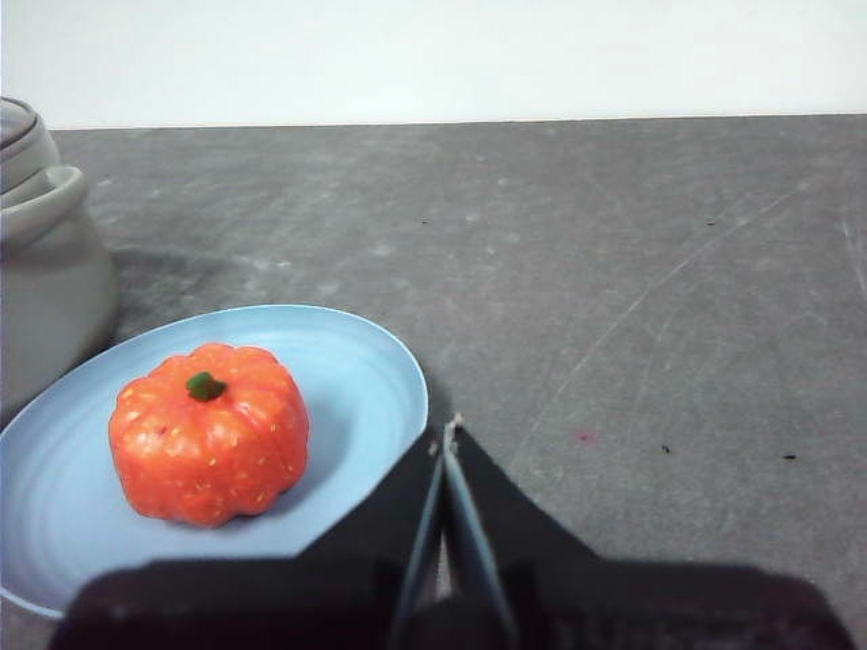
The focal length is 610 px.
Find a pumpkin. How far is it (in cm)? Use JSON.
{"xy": [209, 432], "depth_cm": 23.6}
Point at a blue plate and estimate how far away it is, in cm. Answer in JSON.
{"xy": [71, 528], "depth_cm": 26.5}
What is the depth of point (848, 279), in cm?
38.8
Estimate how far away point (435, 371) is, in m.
0.343
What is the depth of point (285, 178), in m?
0.622
